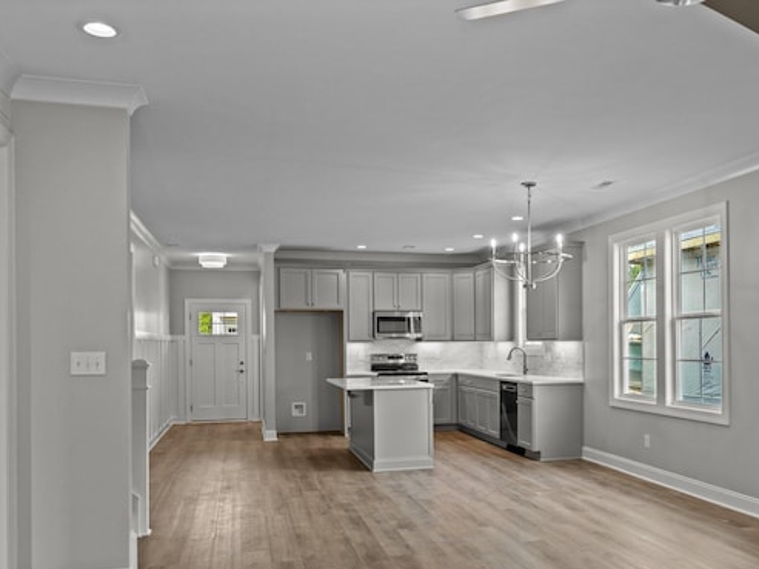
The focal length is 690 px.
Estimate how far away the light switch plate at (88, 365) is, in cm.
352.5
